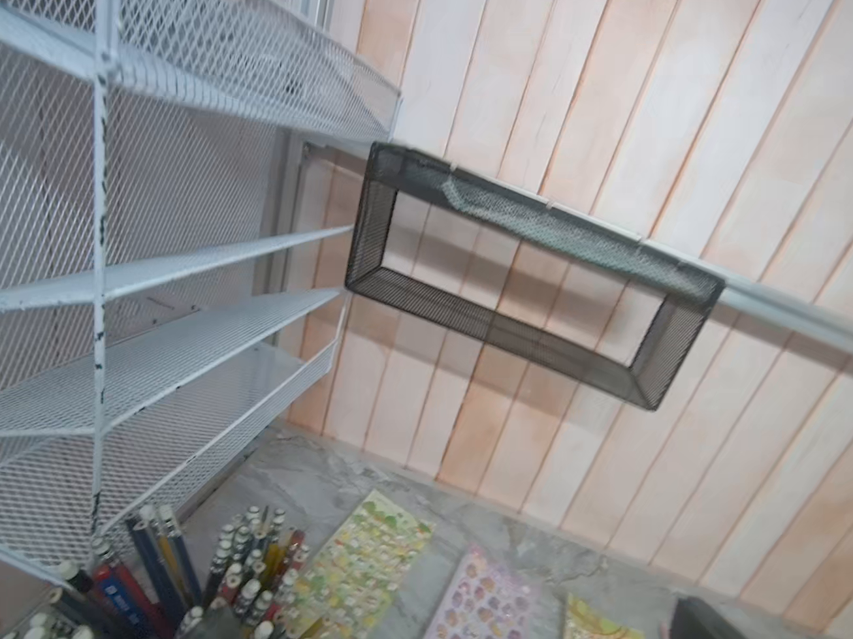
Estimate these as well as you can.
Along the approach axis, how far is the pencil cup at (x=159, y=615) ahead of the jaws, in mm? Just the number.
83
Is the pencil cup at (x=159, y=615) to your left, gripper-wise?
Yes
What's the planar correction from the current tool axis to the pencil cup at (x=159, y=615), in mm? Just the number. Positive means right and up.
(-149, -113)
